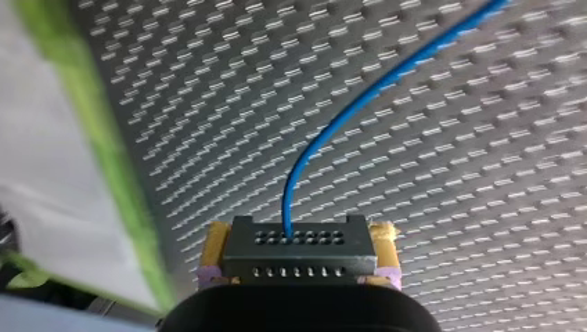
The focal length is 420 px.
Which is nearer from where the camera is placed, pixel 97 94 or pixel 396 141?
pixel 396 141

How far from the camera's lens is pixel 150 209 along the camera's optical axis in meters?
0.445

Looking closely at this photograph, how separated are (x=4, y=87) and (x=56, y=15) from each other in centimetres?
13.5

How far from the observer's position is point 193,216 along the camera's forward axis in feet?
1.401

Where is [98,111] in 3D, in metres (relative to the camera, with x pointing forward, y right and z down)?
(0.365, -0.171, -0.058)

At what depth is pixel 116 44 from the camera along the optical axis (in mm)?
306

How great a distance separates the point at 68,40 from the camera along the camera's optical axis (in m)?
0.319

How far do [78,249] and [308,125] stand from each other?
454 mm

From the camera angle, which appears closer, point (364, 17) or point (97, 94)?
point (364, 17)

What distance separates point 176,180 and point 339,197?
0.524ft

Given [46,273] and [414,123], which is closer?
[414,123]

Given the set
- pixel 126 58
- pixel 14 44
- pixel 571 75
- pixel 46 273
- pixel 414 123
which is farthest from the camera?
pixel 46 273

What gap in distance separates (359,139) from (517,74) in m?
0.104

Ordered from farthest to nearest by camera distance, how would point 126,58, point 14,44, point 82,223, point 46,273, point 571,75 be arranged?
point 46,273 > point 82,223 > point 14,44 > point 126,58 > point 571,75

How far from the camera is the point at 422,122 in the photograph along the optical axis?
26.7cm

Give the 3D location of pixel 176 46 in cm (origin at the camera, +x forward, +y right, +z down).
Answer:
(29.0, -8.2, -9.1)

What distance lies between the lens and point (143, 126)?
35.8 centimetres

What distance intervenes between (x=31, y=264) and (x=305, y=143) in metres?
0.625

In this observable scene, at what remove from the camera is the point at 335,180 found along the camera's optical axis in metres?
0.327

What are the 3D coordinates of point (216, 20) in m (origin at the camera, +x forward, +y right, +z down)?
(0.265, -0.050, -0.100)

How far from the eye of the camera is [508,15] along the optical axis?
21.0 centimetres

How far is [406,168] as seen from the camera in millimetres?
295

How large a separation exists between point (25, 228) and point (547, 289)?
0.671 meters
